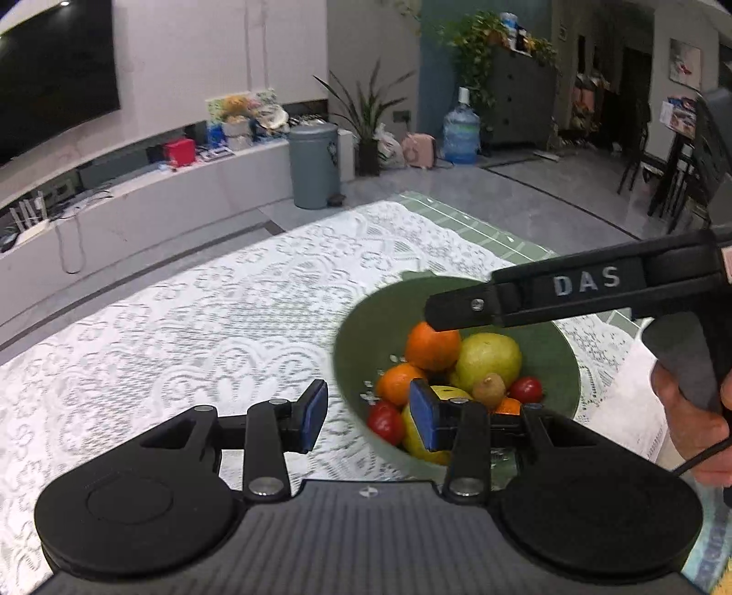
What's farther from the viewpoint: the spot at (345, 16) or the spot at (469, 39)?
spot at (469, 39)
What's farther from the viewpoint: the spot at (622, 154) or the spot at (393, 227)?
spot at (622, 154)
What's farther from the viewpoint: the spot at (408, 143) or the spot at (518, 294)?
spot at (408, 143)
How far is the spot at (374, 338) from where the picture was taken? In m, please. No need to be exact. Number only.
0.3
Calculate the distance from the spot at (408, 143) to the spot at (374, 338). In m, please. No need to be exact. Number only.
2.1
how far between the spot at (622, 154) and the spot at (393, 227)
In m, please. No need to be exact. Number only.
5.1
